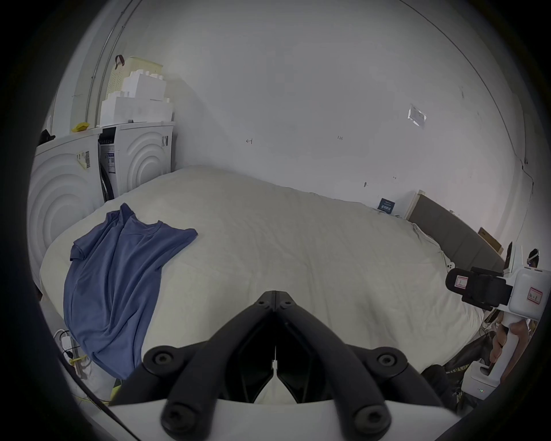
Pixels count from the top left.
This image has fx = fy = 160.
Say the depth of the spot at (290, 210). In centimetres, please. ~79.7 cm
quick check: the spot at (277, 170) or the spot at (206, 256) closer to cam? The spot at (206, 256)
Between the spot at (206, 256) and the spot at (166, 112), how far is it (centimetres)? ~117.1 cm
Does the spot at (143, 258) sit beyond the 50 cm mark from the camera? No
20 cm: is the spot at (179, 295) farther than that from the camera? Yes
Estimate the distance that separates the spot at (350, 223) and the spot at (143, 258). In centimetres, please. ~91.3 cm
